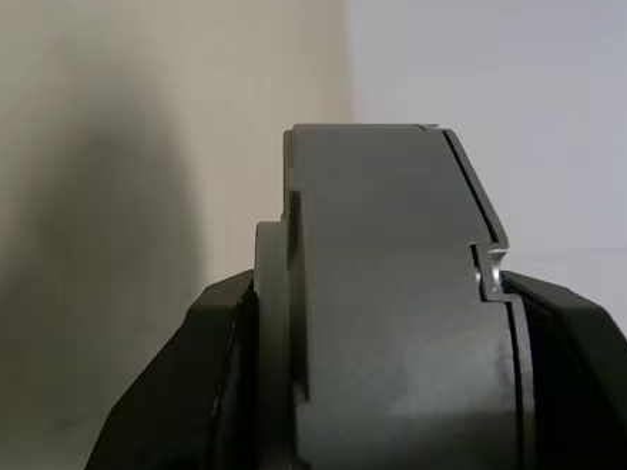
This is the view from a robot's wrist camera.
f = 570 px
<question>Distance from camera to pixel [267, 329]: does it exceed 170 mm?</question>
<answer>No</answer>
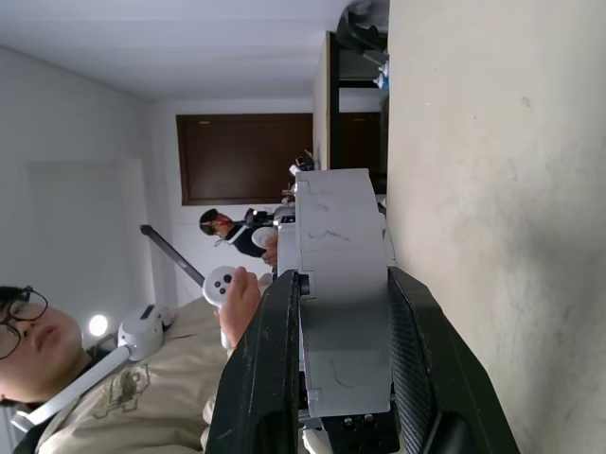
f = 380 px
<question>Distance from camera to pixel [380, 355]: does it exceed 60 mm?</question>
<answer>Yes</answer>
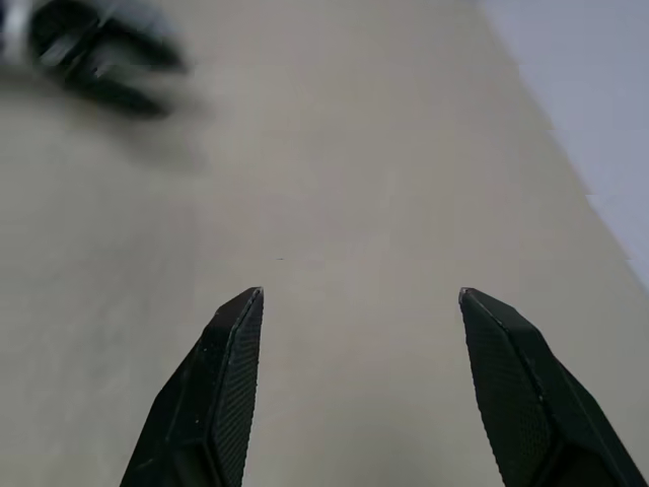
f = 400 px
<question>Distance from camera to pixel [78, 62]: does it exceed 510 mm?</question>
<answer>No</answer>
